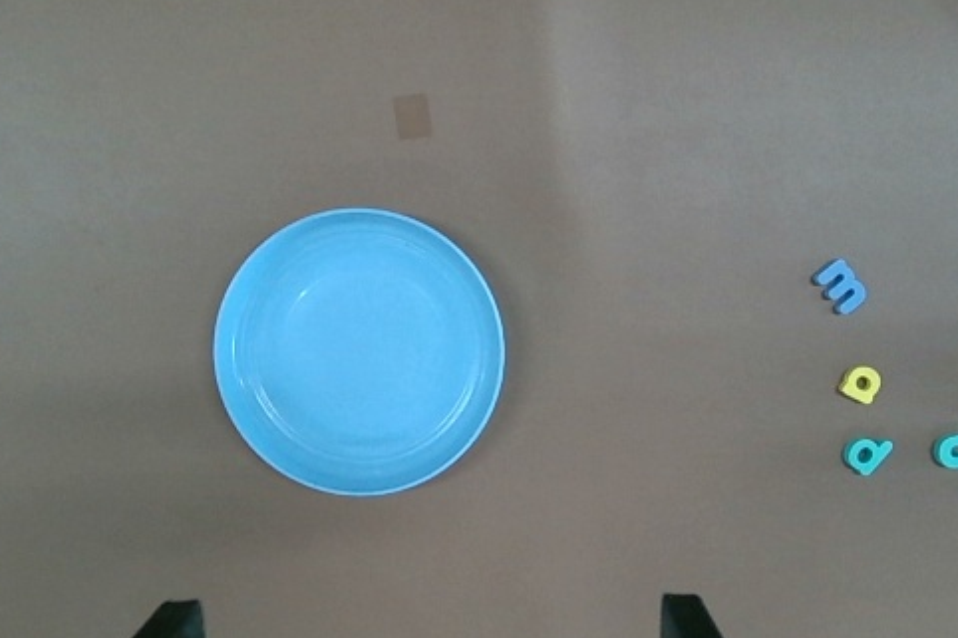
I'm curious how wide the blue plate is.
Somewhere near 0.199 meters.
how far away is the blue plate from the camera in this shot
Estimated at 0.544 meters.
